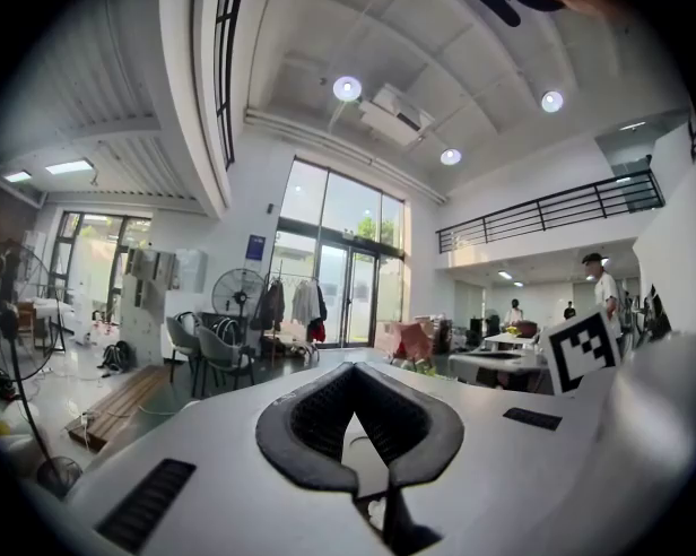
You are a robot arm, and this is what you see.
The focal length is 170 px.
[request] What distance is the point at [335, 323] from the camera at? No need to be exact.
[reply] Approx. 13 ft
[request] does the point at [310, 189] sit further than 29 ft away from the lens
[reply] Nope
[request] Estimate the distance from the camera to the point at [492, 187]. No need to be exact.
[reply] Approx. 12 ft
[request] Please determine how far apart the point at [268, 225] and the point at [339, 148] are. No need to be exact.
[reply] Approx. 8 ft
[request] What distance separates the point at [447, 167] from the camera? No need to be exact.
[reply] Approx. 16 ft
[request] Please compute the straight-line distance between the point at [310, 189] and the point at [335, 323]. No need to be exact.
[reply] Approx. 11 ft
